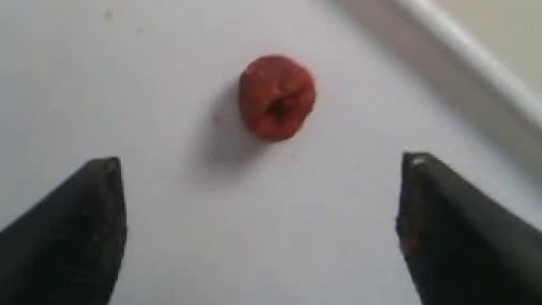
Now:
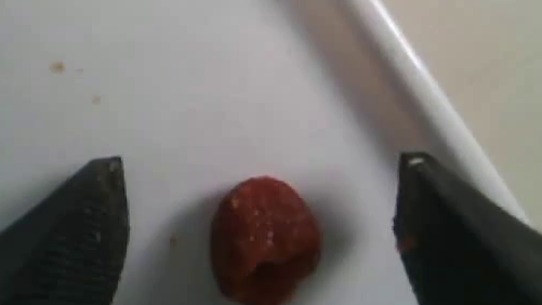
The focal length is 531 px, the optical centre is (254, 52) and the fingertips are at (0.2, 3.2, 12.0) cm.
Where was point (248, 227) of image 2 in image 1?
[260, 82]
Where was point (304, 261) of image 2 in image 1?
[303, 99]
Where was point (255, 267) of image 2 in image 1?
[269, 102]
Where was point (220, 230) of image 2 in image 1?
[242, 91]
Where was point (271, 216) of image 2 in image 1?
[274, 72]
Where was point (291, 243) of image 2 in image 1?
[291, 84]
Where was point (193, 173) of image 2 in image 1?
[218, 67]
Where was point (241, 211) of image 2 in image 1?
[255, 75]
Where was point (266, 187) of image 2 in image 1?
[270, 59]
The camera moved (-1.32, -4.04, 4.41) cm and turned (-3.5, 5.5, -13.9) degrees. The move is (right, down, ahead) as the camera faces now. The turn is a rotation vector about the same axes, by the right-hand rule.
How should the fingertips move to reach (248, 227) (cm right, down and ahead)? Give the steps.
Match in image 1: (260, 82)
Lens distortion: small
With the camera's turn undone = (260, 82) rotated by (3.5, -5.5, 13.9) degrees = (206, 44)
Shift in y = 44 - 227 = -183 px
Pixels from centre = 44 - 52 = -8 px
Depth = (focal length × move down - pixels from centre × move ahead) / shift = (531 × (-4.04) - (-8) × 4.41) / (-183) = (-2145.24 - (-35.28)) / (-183) = -2109.96 / (-183) = 11.5 cm
Right of the camera = (x - centre x) × depth / focal length = (248 - 254) × 11.5 / 531 = -0.1 cm
Down from the camera = (y - centre y) × depth / focal length = (227 - 52) × 11.5 / 531 = 3.8 cm
From the fingertips = (right, down, depth) - fingertips = (-0.1, 3.8, 11.5) - (0.2, 3.2, 12.0) = (-0.3, 0.6, -0.5) cm
Between the fingers? yes
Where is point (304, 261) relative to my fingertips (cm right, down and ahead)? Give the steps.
Match in image 1: (303, 99)
Lens distortion: small
With the camera's turn undone = (303, 99) rotated by (3.5, -5.5, 13.9) degrees = (244, 71)
Shift in y = 71 - 261 = -190 px
Pixels from centre = 71 - 52 = 19 px
Depth = (focal length × move down - pixels from centre × move ahead) / shift = (531 × (-4.04) - 19 × 4.41) / (-190) = (-2145.24 - 83.79) / (-190) = -2229.03 / (-190) = 11.7 cm
Right of the camera = (x - centre x) × depth / focal length = (304 - 254) × 11.7 / 531 = 1.1 cm
Down from the camera = (y - centre y) × depth / focal length = (261 - 52) × 11.7 / 531 = 4.6 cm
From the fingertips = (right, down, depth) - fingertips = (1.1, 4.6, 11.7) - (0.2, 3.2, 12.0) = (0.9, 1.4, -0.3) cm
Between the fingers? maybe
